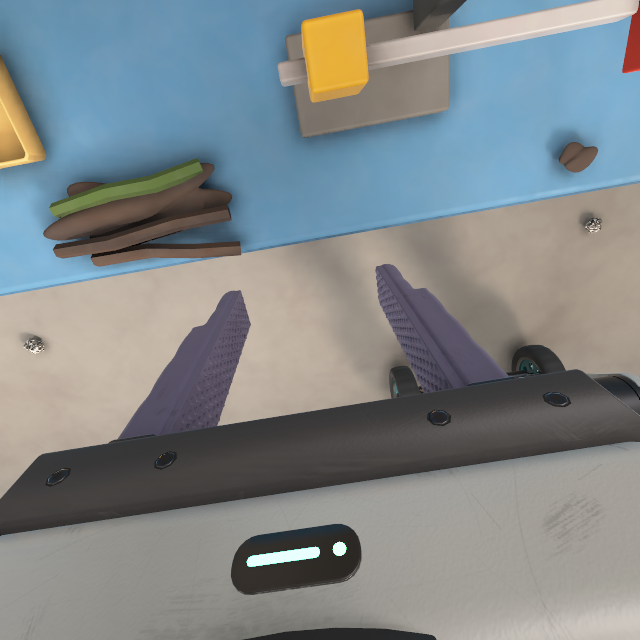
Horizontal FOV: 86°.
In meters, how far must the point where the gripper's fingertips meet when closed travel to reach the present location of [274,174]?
0.308

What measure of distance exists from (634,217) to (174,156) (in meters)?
1.135

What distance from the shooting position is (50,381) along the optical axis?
1072 millimetres

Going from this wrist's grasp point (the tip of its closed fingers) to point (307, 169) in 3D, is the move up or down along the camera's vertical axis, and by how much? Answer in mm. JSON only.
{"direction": "up", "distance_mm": 185}

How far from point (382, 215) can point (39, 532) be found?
18.83 inches

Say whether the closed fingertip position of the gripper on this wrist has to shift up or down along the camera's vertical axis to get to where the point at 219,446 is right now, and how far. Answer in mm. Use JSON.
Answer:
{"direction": "down", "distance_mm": 42}

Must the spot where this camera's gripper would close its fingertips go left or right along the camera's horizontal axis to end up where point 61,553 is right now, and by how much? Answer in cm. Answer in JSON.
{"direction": "left", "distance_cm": 3.8}

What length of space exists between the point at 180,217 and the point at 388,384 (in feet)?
2.840

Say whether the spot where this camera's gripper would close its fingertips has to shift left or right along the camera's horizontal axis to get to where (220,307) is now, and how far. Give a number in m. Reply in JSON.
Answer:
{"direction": "left", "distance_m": 0.048}

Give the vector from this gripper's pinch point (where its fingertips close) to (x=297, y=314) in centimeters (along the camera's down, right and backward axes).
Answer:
(-0.2, -6.1, -79.5)

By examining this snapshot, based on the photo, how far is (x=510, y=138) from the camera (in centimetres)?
44.4

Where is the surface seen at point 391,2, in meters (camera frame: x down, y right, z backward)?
(-0.354, 0.080, -0.381)

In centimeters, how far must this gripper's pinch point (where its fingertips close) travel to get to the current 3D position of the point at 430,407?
14.1

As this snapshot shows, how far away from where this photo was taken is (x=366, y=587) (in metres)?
0.045

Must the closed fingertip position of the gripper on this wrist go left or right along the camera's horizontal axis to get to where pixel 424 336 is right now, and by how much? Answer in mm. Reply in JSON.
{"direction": "right", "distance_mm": 43}

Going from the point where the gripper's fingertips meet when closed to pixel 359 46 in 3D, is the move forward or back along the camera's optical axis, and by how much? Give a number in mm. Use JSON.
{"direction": "forward", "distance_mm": 69}

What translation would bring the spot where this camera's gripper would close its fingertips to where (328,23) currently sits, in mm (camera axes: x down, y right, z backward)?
(-220, 12, -62)

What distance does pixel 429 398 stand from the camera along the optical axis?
7.6cm

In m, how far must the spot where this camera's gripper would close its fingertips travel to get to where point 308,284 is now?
0.761

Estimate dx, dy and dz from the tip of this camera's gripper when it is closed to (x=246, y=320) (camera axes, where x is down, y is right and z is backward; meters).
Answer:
(0.015, -0.039, 0.003)
